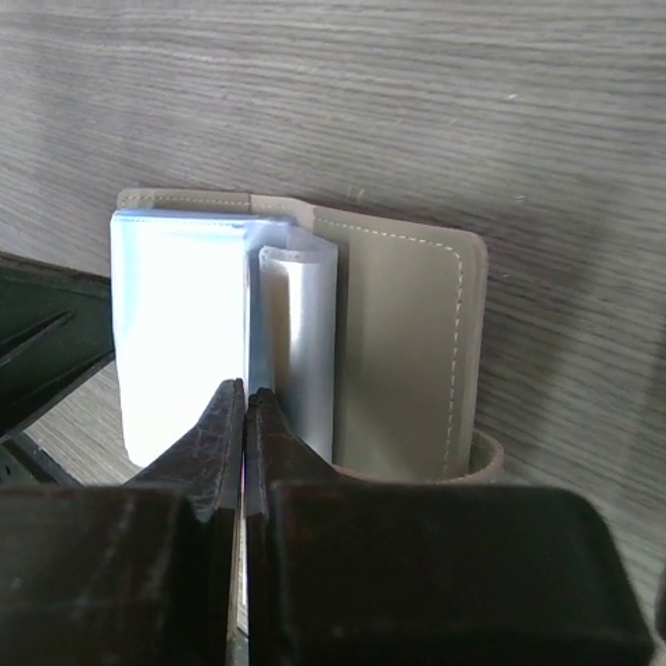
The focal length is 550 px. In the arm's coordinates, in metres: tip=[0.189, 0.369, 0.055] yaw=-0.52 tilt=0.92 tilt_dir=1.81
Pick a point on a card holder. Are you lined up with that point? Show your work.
Card holder: at (410, 278)
Where the gripper would land if lowered vertically: (325, 366)
Offset right in the picture ~ 0.033 m
Offset up in the picture ~ 0.034 m
Picture right, in the arm's axes = (cos(yaw), sin(yaw)) = (cos(-0.52), sin(-0.52)) = (0.868, -0.497)
Picture up, in the arm's axes = (-sin(yaw), cos(yaw)) = (0.497, 0.868)
Move = offset right * picture right + offset up * picture up = 0.033 * (0.868, -0.497) + 0.034 * (0.497, 0.868) = (0.046, 0.013) m
Goal = tip + move = (0.189, 0.369) + (0.046, 0.013) = (0.235, 0.382) m
Length of the move = sqrt(0.046**2 + 0.013**2) = 0.048 m
Lined up (within 0.02 m)? 0.048 >= 0.02, so no
